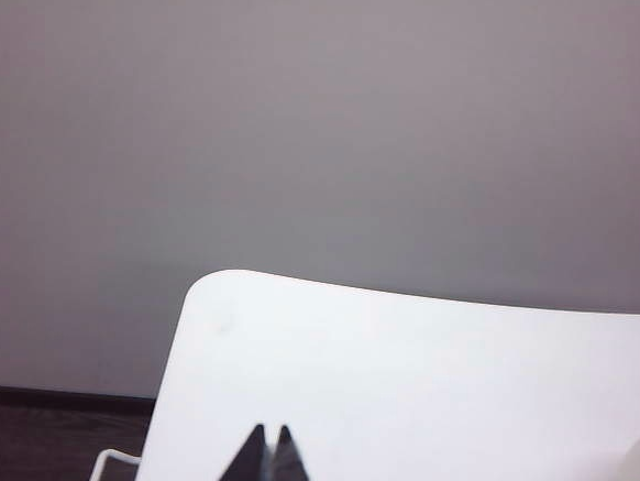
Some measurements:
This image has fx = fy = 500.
[request] Quick sanity check: pixel (x=91, y=145) more than 540 mm out from the camera? Answer yes or no.
[reply] Yes
[request] What's the z-distance of pixel (x=72, y=187) from the camera?
[reply] Approximately 795 mm
[request] Identify the one closer to the camera: pixel (x=56, y=466) or pixel (x=21, y=159).
[reply] Pixel (x=21, y=159)
[request] Does the gap between the lens and pixel (x=26, y=369) exceed 800 mm? Answer yes or no.
[reply] Yes
[request] So how far away from us is pixel (x=245, y=220) in this picture?
[reply] Approximately 837 mm
[request] Range to pixel (x=483, y=129)?
[reply] Approximately 754 mm
